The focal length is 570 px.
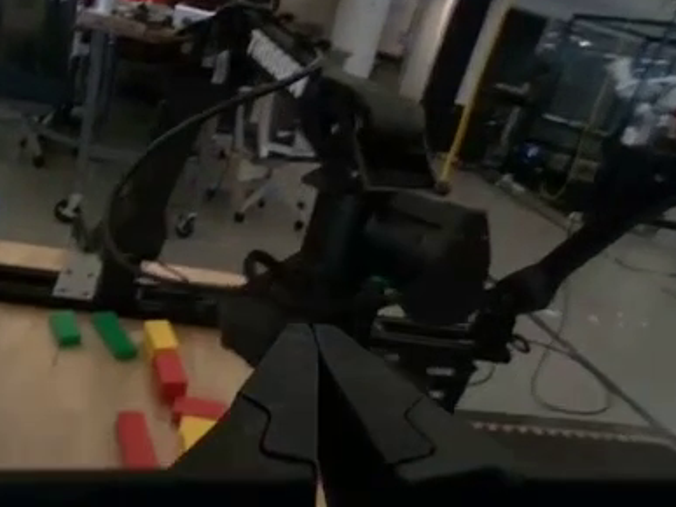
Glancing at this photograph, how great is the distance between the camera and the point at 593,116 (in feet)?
18.184

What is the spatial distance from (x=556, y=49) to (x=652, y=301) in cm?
251.5

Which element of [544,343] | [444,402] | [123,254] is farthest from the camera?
[544,343]

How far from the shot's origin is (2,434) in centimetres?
50.8

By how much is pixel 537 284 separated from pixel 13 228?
2.652 m

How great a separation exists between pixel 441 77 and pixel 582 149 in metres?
5.378

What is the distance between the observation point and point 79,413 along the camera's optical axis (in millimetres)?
569

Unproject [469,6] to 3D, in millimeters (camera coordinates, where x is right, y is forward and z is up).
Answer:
(155, 704, 298)

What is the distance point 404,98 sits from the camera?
0.424 metres

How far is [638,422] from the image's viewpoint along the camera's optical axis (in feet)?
8.835

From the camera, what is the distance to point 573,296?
399.4 centimetres

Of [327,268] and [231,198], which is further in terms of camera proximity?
[231,198]

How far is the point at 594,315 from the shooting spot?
12.343ft

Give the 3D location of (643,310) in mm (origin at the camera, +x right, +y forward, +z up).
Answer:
(2057, 4136, -387)

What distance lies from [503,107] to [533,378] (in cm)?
361.6

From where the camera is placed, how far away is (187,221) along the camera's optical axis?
3217 millimetres

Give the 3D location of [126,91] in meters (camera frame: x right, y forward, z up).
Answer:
(-1.480, 3.789, 1.132)

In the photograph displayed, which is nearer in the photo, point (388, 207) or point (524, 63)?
point (388, 207)

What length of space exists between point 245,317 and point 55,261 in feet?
1.873

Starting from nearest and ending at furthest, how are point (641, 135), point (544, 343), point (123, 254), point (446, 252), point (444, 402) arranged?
point (446, 252)
point (123, 254)
point (444, 402)
point (544, 343)
point (641, 135)

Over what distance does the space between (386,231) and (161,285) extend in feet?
1.635

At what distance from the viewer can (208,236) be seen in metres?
3.261

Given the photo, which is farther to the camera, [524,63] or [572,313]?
[524,63]
